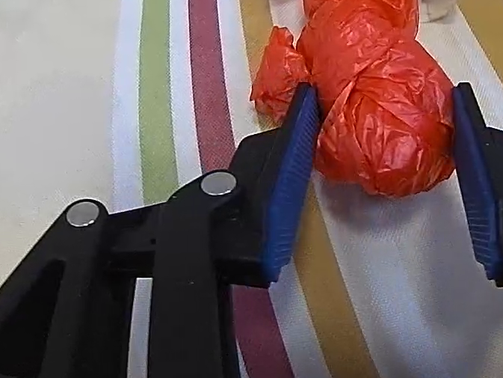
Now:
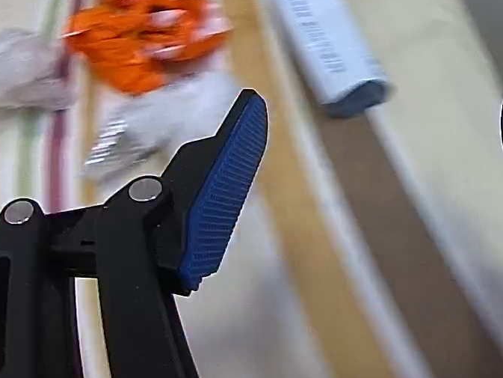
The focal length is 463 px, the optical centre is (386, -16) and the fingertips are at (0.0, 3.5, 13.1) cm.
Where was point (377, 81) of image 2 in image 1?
out of view
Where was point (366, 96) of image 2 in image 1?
out of view
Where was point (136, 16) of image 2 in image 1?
out of view
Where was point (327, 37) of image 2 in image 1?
out of view
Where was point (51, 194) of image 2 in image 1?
[200, 14]
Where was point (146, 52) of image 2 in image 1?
out of view
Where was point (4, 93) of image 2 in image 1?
out of view
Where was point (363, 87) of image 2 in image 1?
out of view
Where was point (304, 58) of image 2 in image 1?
out of view
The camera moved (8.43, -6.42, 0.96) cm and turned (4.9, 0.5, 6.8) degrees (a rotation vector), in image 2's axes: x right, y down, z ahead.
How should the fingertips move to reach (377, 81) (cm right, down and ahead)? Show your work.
Same point in image 1: out of view, so can't triangulate
Depth by eye ≈ 20.6 cm
Right of the camera = (x - centre x) · depth / focal length = (377 - 386) · 20.6 / 463 = -0.4 cm
Down from the camera = (y - centre y) · depth / focal length = (81 - (-16)) · 20.6 / 463 = 4.3 cm
From the fingertips = (right, down, depth) - fingertips = (-0.4, 4.3, 20.6) - (0.0, 3.5, 13.1) = (-0.4, 0.8, 7.5) cm
Between the fingers? no
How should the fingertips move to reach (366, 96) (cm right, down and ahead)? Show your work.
Same point in image 1: out of view, so can't triangulate
Depth by eye ≈ 20.7 cm
Right of the camera = (x - centre x) · depth / focal length = (366 - 386) · 20.7 / 463 = -0.9 cm
Down from the camera = (y - centre y) · depth / focal length = (96 - (-16)) · 20.7 / 463 = 5.0 cm
From the fingertips = (right, down, depth) - fingertips = (-0.9, 5.0, 20.7) - (0.0, 3.5, 13.1) = (-0.9, 1.5, 7.6) cm
Between the fingers? no
